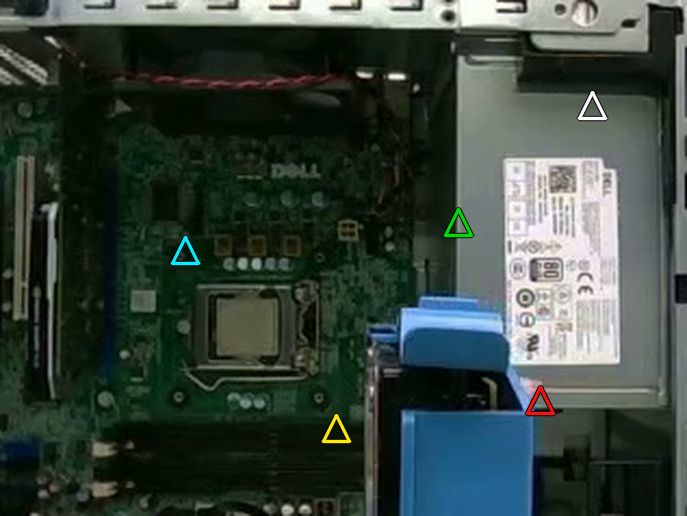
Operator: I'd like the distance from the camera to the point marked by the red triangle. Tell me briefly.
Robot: 0.315 m from the camera.
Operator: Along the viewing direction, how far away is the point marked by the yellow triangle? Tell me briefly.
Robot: Estimated at 0.453 m.
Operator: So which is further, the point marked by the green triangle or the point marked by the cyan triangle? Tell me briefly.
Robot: Farther: the point marked by the cyan triangle
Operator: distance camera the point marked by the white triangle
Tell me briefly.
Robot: It's about 0.321 m away.
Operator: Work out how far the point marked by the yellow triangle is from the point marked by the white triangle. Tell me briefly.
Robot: Just about 0.221 m.
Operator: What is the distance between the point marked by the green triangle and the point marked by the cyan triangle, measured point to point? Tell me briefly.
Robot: My estimate is 0.191 m.
